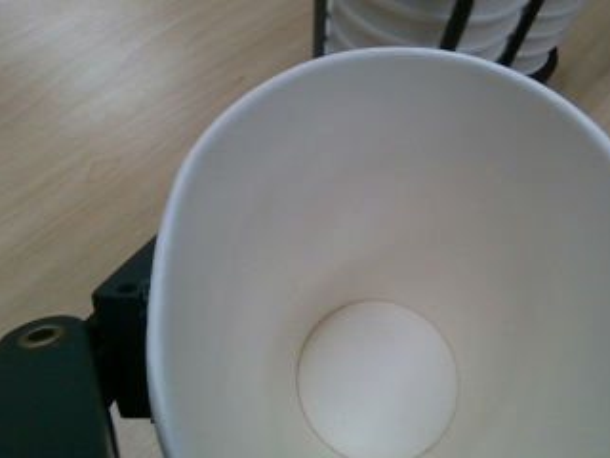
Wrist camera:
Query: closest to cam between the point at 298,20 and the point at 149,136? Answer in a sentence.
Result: Of the point at 298,20 and the point at 149,136, nearest the camera position is the point at 149,136.
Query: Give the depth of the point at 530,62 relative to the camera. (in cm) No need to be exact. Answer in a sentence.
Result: In camera coordinates, the point at 530,62 has a depth of 25 centimetres.
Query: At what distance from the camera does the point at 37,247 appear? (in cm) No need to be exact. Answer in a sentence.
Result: The point at 37,247 lies at roughly 21 centimetres from the camera.
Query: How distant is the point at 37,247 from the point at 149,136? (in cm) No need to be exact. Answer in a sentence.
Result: distance from the point at 149,136 to the point at 37,247 is roughly 8 centimetres
